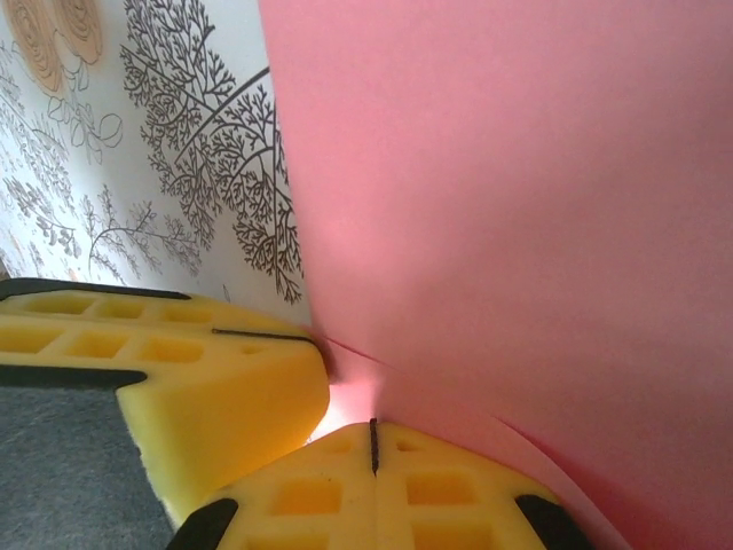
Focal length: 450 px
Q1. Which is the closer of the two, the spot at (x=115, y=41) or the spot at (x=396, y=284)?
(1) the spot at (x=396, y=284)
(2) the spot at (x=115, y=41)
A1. 1

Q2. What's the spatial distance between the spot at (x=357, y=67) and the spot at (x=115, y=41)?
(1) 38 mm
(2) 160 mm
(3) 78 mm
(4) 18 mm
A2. 3

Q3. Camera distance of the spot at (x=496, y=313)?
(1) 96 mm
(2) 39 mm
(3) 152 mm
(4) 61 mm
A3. 4

